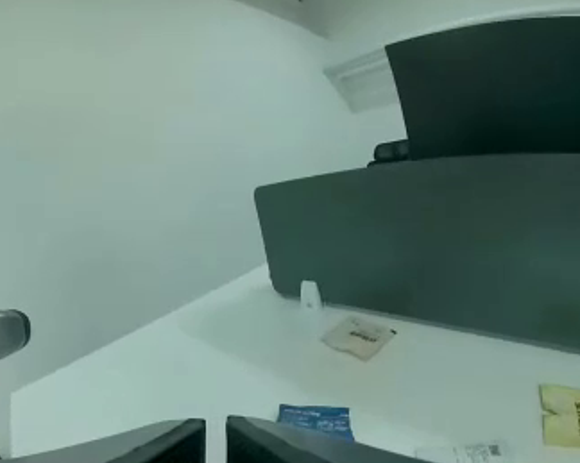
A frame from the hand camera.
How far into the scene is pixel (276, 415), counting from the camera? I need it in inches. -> around 11 inches
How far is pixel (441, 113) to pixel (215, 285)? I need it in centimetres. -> around 137 centimetres
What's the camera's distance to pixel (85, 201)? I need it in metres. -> around 0.97 metres
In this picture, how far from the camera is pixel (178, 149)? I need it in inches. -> around 55 inches
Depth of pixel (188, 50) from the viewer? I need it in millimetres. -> around 1516 millimetres
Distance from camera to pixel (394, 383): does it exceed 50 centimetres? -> nope
